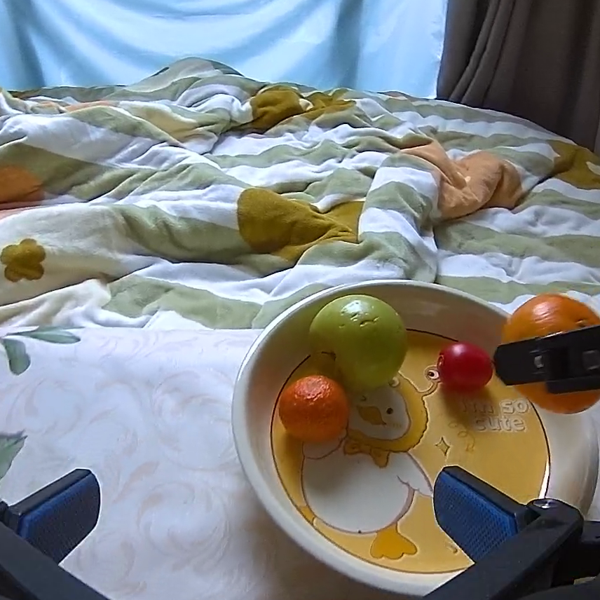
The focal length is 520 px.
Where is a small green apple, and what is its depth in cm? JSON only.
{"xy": [357, 337], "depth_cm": 26.9}
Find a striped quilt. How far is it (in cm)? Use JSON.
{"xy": [197, 195], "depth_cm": 70.8}
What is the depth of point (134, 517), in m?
0.250
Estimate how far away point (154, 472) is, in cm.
26.8
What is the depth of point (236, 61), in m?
1.267
